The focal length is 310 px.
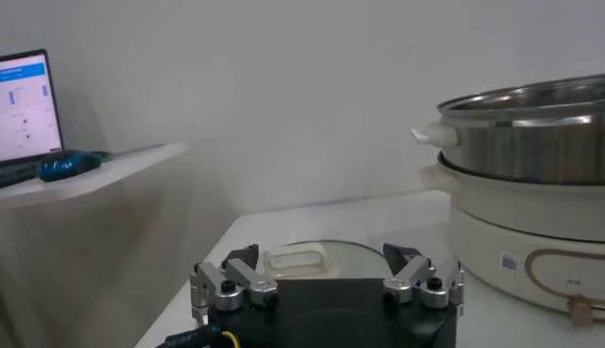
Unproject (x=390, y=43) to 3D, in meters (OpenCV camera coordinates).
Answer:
(0.187, -0.287, 0.660)

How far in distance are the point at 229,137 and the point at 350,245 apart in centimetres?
40.5

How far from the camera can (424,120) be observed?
2.274 ft

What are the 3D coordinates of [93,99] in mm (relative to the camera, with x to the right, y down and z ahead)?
(-533, -202, 787)

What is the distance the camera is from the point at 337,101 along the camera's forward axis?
0.71 m

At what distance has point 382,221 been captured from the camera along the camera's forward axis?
61.6 centimetres

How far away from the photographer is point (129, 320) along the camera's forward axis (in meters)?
0.97

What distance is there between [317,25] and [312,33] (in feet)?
0.06

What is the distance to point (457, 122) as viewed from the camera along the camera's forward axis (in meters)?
0.36

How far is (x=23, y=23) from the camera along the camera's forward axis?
2.488ft

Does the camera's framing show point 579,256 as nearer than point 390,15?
Yes

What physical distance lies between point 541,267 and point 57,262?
3.888 feet

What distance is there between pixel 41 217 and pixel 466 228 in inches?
43.44

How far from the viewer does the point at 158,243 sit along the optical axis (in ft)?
2.87

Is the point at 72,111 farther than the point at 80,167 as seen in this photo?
Yes

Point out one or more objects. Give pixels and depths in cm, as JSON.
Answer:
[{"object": "laptop", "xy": [24, 109], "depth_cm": 71.6}, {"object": "cover", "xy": [312, 257], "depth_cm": 44.0}]

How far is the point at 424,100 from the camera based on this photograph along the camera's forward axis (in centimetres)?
68.1

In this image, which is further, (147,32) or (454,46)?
(147,32)
